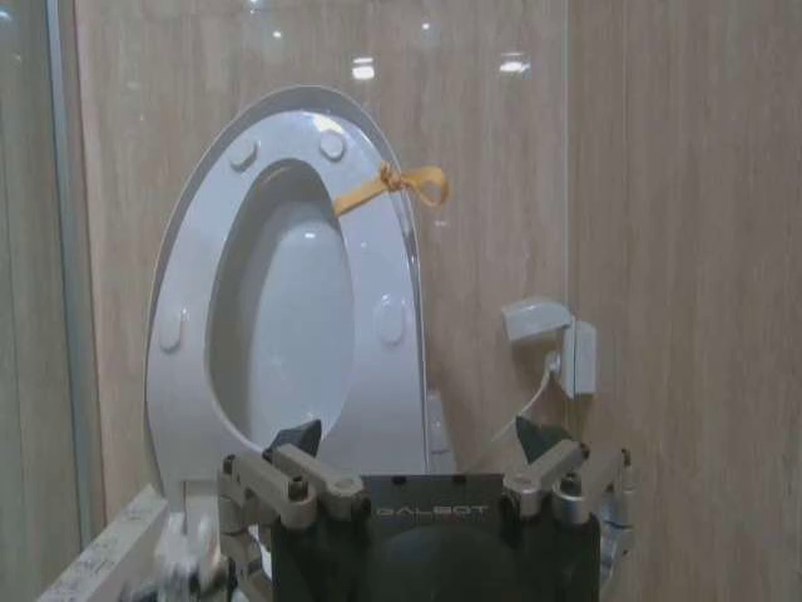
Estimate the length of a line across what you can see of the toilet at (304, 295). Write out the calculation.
Real size ≈ 37.2 cm
Edge pixels: (150, 304), (418, 289)
Size in the image = √((418 - 150)² + (304 - 289)²) = 268 px
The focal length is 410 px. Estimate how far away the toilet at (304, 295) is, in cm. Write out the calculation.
Depth = focal length × real size / size in the image = 410 × 37.2 / 268 = 56.9 cm
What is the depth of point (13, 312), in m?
0.756
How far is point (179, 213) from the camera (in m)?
0.585
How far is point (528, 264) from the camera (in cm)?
85.4
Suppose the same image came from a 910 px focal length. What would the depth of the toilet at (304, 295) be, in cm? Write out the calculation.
Depth = focal length × real size / size in the image = 910 × 37.2 / 268 = 126.3 cm
